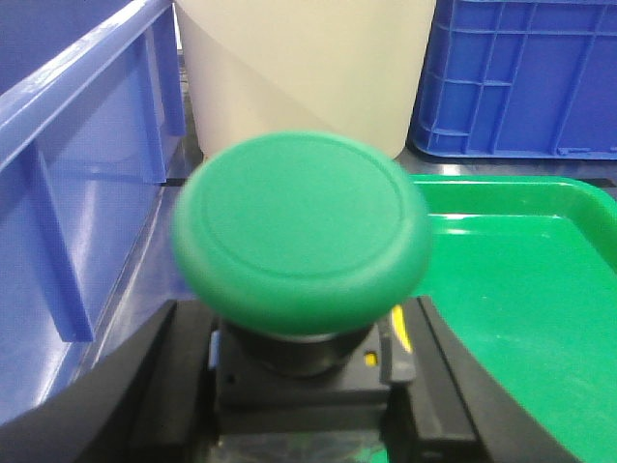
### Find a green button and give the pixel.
[301, 246]

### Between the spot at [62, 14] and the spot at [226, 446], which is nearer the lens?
the spot at [226, 446]

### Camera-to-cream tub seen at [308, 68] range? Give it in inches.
16.9 inches

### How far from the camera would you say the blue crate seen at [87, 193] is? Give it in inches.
11.7 inches

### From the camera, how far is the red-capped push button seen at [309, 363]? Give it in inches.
no red-capped push button in this image

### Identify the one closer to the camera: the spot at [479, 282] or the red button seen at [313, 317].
not found

